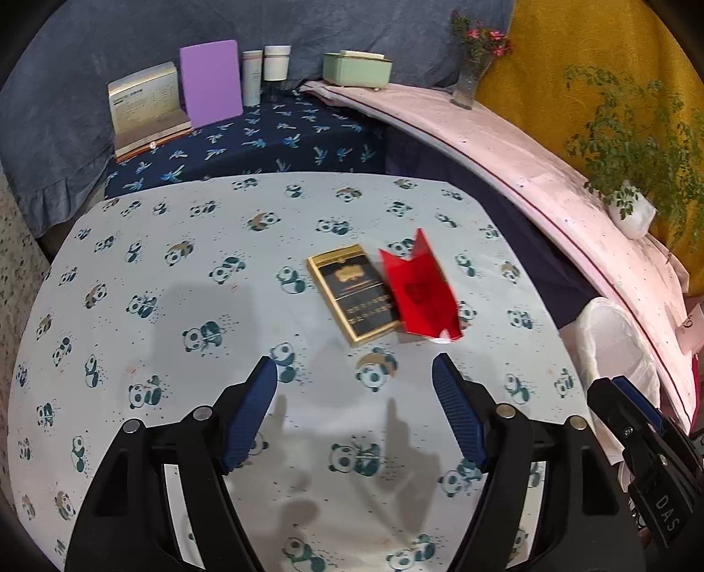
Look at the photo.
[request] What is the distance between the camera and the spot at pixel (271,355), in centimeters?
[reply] 19.5 cm
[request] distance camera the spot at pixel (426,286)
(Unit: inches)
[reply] 8.9 in
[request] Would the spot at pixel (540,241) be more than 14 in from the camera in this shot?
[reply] yes
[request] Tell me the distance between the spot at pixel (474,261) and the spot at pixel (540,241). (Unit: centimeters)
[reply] 32.3 cm
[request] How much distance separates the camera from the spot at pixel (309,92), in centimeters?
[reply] 71.4 cm
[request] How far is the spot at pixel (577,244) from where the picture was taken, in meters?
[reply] 0.330 m
